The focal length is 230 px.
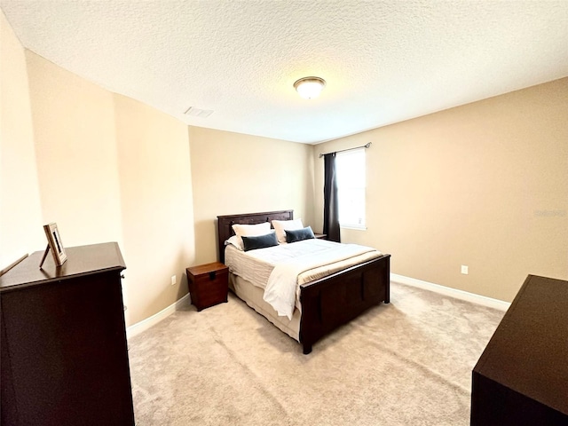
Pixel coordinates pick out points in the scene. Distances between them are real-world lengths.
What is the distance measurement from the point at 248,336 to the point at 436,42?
9.95 ft

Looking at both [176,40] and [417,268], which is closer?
[176,40]

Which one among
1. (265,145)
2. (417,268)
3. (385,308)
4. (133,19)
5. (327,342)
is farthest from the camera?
(265,145)

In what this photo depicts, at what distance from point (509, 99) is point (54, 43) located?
431 cm

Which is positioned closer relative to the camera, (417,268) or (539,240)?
(539,240)

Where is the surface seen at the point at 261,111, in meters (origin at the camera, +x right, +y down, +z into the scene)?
(-0.29, -1.32, 3.01)

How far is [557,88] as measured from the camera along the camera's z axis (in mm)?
2387

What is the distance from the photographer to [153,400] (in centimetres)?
167

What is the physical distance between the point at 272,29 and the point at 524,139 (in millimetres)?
2998

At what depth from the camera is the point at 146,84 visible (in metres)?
2.19

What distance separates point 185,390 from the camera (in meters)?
1.75

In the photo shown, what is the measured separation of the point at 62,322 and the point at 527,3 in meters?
2.99

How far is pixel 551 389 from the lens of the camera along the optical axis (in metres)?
0.65

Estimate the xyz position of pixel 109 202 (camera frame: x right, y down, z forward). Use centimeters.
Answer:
(-170, -10, 226)

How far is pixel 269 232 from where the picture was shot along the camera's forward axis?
12.3 feet

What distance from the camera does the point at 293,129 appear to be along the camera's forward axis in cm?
385

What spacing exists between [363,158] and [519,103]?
2016 millimetres

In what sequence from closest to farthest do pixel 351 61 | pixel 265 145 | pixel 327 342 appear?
pixel 351 61, pixel 327 342, pixel 265 145

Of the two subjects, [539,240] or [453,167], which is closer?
[539,240]

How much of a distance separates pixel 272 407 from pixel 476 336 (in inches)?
83.1

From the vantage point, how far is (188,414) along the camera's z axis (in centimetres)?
157

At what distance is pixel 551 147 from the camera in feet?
8.05

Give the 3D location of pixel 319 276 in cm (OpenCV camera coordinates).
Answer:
(36, 64, 233)
